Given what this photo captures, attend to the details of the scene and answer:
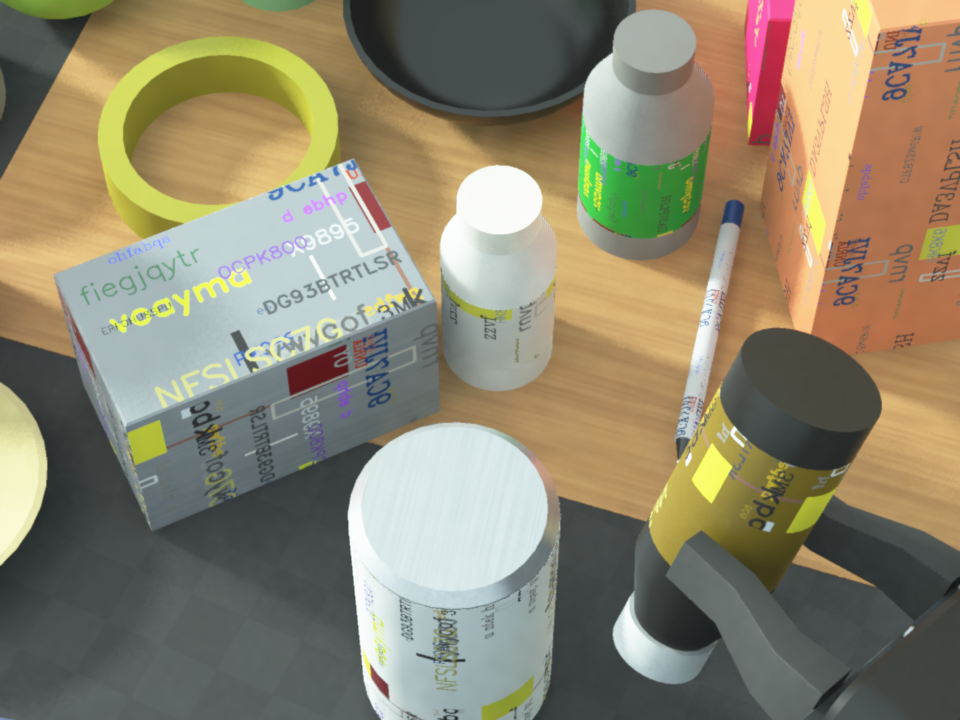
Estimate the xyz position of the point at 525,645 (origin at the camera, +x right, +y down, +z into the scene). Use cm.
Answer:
(1.5, 9.2, 73.8)

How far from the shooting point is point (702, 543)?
2.144 feet

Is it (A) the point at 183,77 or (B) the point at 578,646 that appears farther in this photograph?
(A) the point at 183,77

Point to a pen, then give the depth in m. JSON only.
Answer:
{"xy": [709, 325], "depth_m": 0.881}

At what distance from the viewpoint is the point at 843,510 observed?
689 millimetres

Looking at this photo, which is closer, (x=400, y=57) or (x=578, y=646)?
(x=578, y=646)

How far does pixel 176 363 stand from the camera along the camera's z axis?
0.79 meters

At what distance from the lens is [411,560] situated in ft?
2.29

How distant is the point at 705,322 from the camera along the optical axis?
883mm

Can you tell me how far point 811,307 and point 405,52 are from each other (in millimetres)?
215

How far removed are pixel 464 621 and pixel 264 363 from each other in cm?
13.7

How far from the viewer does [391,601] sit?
27.74 inches

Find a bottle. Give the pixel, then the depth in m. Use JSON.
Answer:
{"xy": [498, 281], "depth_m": 0.816}

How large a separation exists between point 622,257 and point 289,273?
0.517 feet

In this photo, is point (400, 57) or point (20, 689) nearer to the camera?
point (20, 689)

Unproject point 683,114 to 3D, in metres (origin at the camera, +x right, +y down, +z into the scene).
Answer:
(0.075, -0.091, 0.843)

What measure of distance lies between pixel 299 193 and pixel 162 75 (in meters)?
0.13

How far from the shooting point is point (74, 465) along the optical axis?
0.86m

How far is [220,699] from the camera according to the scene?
2.646 ft
